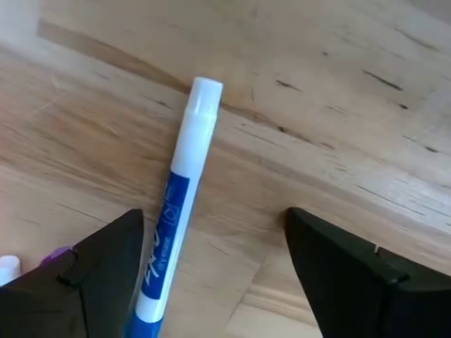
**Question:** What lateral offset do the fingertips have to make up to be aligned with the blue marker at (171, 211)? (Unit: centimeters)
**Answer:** My estimate is 1.6 centimeters left.

